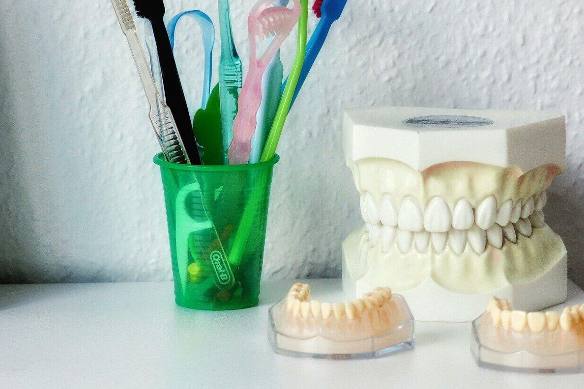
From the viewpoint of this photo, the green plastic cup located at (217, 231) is 691 mm away.
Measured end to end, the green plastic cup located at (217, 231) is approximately 77 mm.
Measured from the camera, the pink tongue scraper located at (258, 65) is 691 mm away.
